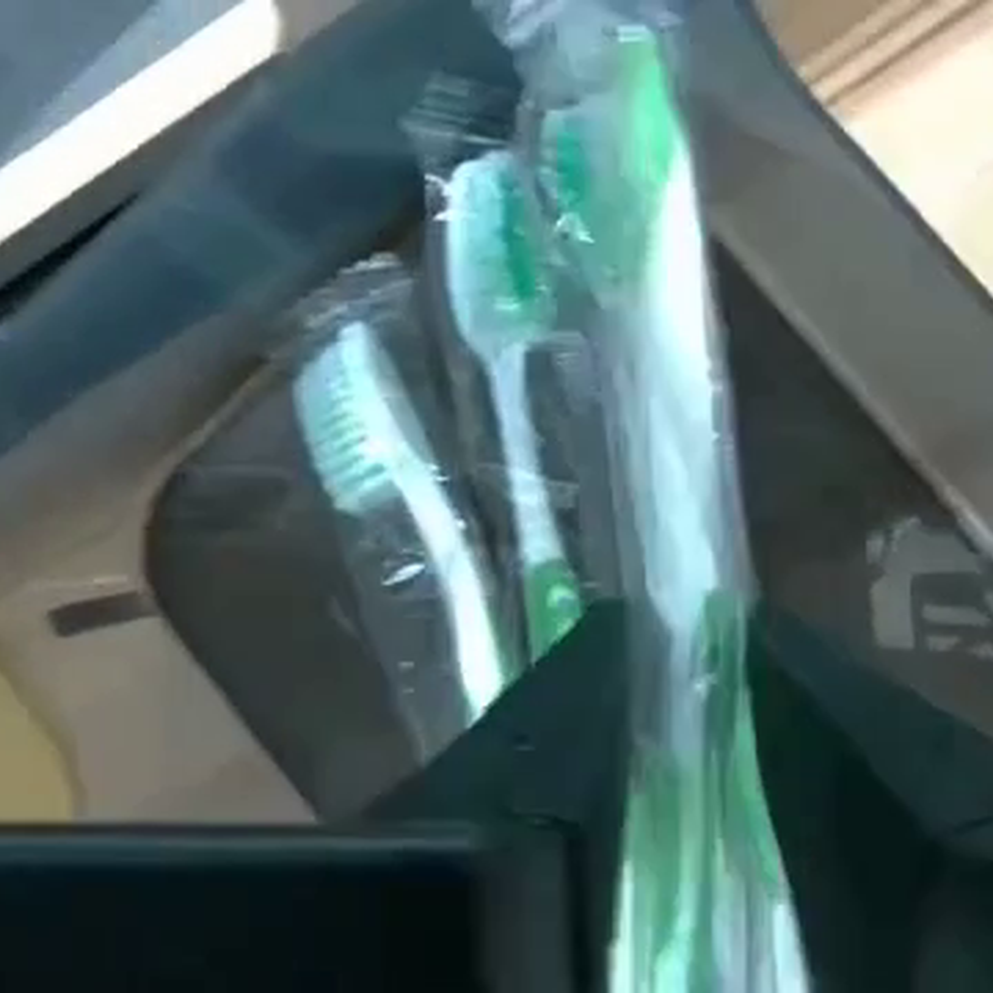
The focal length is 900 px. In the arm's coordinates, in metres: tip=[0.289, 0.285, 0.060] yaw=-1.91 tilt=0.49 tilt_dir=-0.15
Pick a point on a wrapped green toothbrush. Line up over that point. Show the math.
Wrapped green toothbrush: pixel (644, 304)
Going straight down, the gripper lands at: (690, 660)
Gap right in the image ≈ -0.005 m
Gap up in the image ≈ 0.045 m
Image right, in the arm's axes = (cos(yaw), sin(yaw)) = (cos(-1.91), sin(-1.91)) = (-0.333, -0.943)
Image up, in the arm's axes = (-sin(yaw), cos(yaw)) = (0.943, -0.333)
Move = gap right · image right + gap up · image up = -0.005 · (-0.333, -0.943) + 0.045 · (0.943, -0.333) = (0.044, -0.010) m
Target = tip + move = (0.289, 0.285) + (0.044, -0.010) = (0.333, 0.275) m
Length of the move = √(0.044² + (-0.010)²) = 0.045 m
Lined up to begin with (within 0.02 m)? 0.045 ≥ 0.02, so no
